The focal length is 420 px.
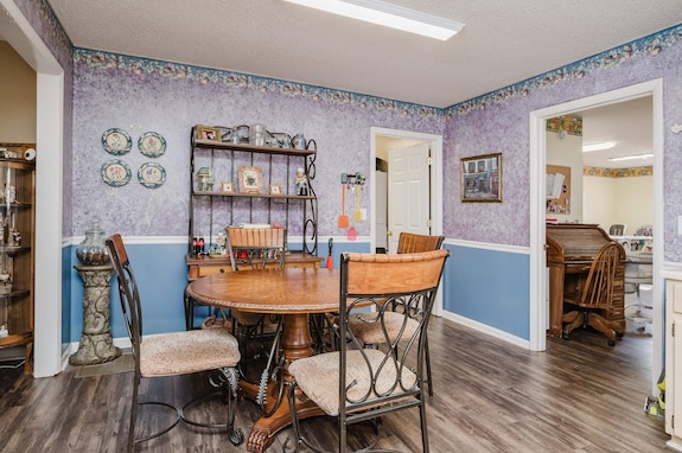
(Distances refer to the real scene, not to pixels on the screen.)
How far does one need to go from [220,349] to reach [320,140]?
106 inches

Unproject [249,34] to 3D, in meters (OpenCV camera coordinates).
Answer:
(-0.66, -1.38, 3.02)

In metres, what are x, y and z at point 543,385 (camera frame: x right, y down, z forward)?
(1.39, 1.09, 2.83)

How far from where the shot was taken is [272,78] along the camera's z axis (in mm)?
4013

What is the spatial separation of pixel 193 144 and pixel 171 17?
1.01m

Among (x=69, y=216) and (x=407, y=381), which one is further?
(x=69, y=216)

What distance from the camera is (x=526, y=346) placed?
3.71m

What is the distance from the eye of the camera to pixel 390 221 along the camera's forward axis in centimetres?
558

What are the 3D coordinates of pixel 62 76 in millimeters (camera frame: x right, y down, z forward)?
(-1933, -1040, 2922)

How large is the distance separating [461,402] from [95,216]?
311cm

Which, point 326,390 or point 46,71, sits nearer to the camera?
point 326,390

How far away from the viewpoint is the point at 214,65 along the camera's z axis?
3.70 m

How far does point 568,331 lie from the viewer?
3.96m

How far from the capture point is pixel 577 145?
5.23 metres

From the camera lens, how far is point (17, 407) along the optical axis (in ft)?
7.93

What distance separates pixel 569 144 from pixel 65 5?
5253 millimetres

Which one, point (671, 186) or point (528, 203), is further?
point (528, 203)

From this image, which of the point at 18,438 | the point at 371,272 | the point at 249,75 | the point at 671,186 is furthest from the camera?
the point at 249,75

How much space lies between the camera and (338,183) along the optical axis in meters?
4.35

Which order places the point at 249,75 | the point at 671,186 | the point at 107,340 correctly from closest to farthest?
the point at 671,186 → the point at 107,340 → the point at 249,75

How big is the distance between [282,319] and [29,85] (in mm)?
2890

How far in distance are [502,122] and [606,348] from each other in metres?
2.28

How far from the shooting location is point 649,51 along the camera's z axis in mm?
2845
